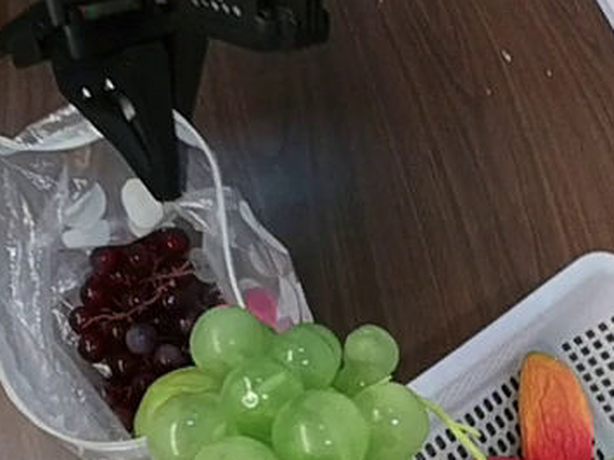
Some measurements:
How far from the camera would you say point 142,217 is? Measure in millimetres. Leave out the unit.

318

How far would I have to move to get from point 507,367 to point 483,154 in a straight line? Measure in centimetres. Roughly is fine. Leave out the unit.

19

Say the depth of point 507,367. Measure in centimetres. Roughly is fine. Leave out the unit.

41

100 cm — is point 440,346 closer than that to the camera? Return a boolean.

True

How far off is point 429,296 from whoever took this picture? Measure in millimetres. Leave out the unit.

446

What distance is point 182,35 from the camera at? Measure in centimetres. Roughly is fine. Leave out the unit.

24

